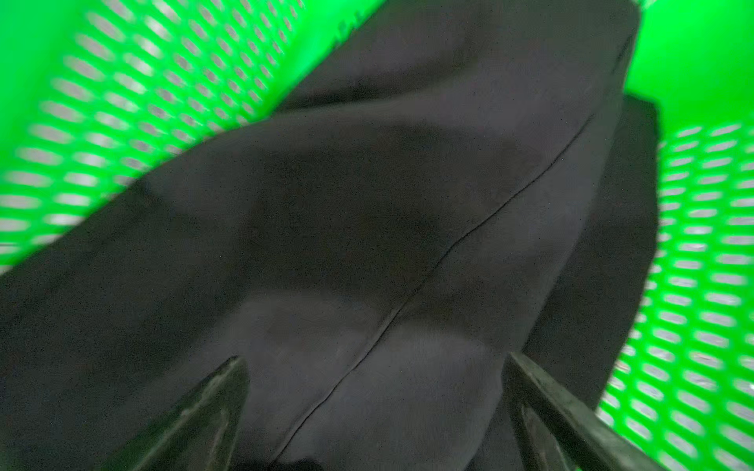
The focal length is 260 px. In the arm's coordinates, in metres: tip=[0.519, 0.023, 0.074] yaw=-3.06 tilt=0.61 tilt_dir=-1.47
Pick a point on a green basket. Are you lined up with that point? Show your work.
Green basket: pixel (134, 77)
Going straight down, the gripper lands at: (378, 340)
Offset right in the image ~ -0.090 m
Offset up in the image ~ 0.103 m
Image right, in the arm's axes = (cos(yaw), sin(yaw)) = (cos(-3.06), sin(-3.06)) = (-0.997, -0.082)
Image up, in the arm's axes = (-sin(yaw), cos(yaw)) = (0.082, -0.997)
Move = offset right * image right + offset up * image up = -0.090 * (-0.997, -0.082) + 0.103 * (0.082, -0.997) = (0.098, -0.095) m
Goal = tip + move = (0.519, 0.023) + (0.098, -0.095) = (0.617, -0.072) m
Distance to move = sqrt(0.098**2 + (-0.095)**2) = 0.136 m
Lined up (within 0.02 m)? 0.136 >= 0.02, so no
